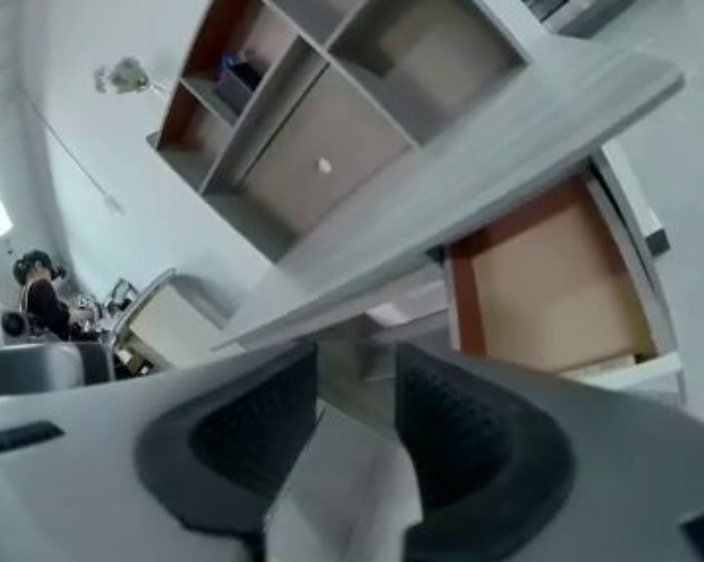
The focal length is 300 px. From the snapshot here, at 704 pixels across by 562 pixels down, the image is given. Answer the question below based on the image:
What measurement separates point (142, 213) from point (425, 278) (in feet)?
3.702

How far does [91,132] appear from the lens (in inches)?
29.70

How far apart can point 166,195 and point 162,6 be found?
1.870 ft

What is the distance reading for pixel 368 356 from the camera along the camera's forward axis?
2.233 ft

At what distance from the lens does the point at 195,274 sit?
3.666 ft

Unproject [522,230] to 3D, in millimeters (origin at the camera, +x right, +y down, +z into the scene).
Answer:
(150, -38, 237)

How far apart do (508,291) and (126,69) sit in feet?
2.523

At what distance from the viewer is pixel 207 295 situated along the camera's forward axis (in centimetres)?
121.6

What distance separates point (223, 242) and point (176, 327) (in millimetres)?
322

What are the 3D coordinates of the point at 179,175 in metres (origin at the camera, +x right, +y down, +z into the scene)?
(-0.373, -0.208, 0.549)

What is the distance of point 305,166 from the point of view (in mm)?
547

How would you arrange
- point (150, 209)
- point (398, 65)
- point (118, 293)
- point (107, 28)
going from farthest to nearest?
point (118, 293), point (150, 209), point (107, 28), point (398, 65)

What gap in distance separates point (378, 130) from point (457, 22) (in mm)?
213

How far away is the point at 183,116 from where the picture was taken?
490 millimetres

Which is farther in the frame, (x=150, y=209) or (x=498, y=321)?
(x=150, y=209)

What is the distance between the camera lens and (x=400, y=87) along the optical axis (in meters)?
0.380

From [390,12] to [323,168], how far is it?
30.5cm

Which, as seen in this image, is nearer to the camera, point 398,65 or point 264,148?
point 398,65

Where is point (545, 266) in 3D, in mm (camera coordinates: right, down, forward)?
(155, -5, 215)

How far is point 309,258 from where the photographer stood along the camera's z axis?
0.456m

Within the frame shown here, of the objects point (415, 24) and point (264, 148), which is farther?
point (264, 148)

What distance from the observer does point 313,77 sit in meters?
0.399

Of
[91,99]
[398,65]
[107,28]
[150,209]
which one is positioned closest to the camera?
[398,65]
